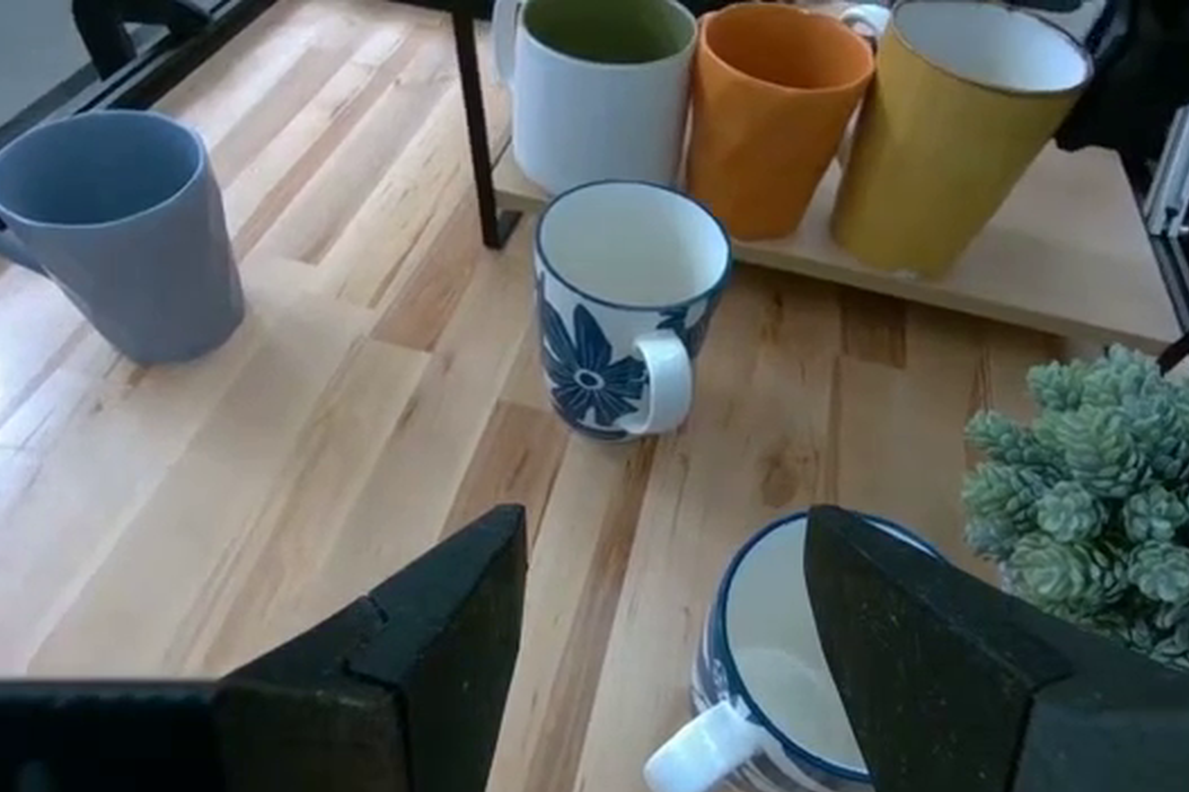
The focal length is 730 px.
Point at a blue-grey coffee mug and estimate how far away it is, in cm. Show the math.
Pixel: (100, 188)
Edge pixels: (67, 294), (191, 130)
Apparent size = sqrt((191 - 67)^2 + (294 - 130)^2) = 206 px
Real size ≈ 9.6 cm
Distance = focal length * real size / apparent size = 730 * 9.6 / 206 = 34.0 cm
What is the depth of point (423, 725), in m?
0.062
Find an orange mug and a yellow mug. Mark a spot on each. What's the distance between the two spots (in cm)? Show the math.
Orange mug: at (781, 59), depth ≈ 39.8 cm
Yellow mug: at (1002, 53), depth ≈ 34.0 cm
Difference in the image plane ≈ 9.4 cm
Depth difference = 39.8 - 34.0 = 5.8 cm
Straight-line distance = sqrt(difference in the image plane^2 + depth difference^2) = sqrt(9.4^2 + 5.8^2) = 11.0 cm
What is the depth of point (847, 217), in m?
0.409
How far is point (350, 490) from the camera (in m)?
0.351
